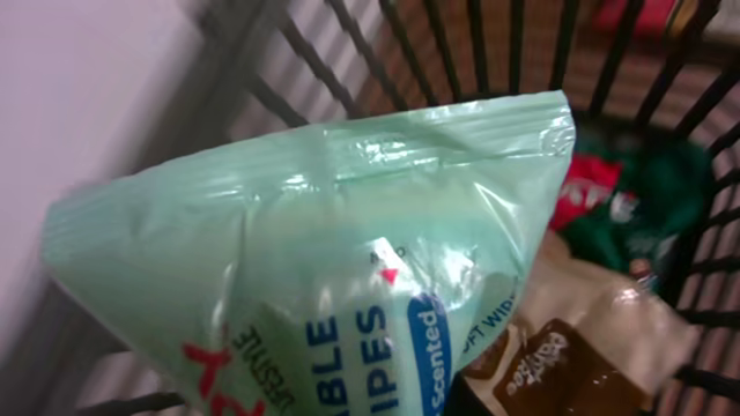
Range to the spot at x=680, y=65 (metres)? 0.241 metres.
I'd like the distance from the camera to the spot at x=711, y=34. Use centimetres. 21.8 centimetres.
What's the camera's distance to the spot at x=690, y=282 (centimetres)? 23.8 centimetres.
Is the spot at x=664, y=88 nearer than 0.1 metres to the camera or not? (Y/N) N.
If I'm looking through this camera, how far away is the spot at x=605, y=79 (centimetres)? 28.1 centimetres.
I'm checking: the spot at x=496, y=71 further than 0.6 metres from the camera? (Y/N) N.
